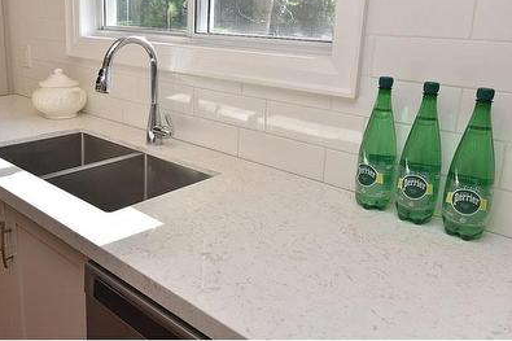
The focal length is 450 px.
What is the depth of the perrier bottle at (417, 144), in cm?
94.2
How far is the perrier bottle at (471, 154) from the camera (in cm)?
86.9
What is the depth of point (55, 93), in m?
1.809
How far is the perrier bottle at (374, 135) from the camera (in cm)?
100.4
